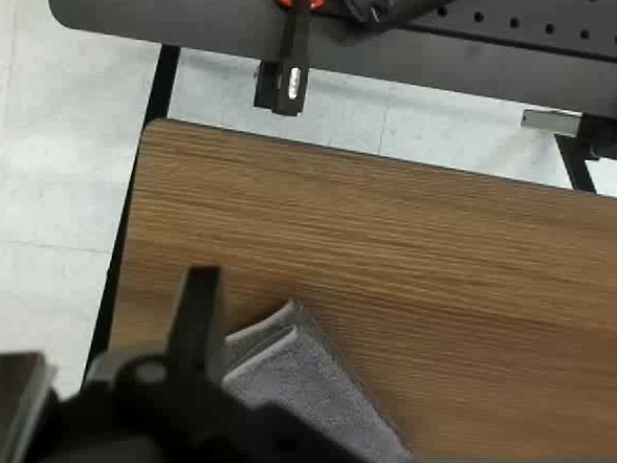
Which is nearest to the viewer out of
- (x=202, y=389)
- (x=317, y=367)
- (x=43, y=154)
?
(x=202, y=389)

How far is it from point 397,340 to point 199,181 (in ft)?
0.654

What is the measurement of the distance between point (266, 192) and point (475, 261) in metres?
0.172

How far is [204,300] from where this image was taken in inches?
5.44

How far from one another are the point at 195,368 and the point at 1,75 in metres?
1.251

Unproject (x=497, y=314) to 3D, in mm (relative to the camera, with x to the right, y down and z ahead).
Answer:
(150, 66, 614)

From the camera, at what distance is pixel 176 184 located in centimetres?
57.1

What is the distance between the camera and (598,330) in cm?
62.5

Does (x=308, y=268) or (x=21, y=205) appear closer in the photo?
(x=308, y=268)

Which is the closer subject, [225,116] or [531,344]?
[531,344]

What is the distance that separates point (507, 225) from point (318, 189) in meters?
0.151

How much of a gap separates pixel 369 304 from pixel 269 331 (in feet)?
0.269

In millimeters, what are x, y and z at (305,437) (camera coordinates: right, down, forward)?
(0, 25, 92)

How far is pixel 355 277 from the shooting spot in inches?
23.49

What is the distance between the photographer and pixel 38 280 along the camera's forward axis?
1326 millimetres

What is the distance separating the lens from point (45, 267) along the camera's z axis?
1.323 metres

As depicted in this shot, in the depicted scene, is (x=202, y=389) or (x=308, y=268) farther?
(x=308, y=268)

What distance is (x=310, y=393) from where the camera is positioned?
570 mm

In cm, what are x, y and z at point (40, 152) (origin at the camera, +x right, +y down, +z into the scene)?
(-44.7, -13.2, 127.8)

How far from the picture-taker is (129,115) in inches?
50.35

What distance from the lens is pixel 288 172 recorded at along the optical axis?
57.5 cm

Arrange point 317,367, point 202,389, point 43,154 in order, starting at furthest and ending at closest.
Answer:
point 43,154
point 317,367
point 202,389

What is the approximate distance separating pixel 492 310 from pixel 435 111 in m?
0.765
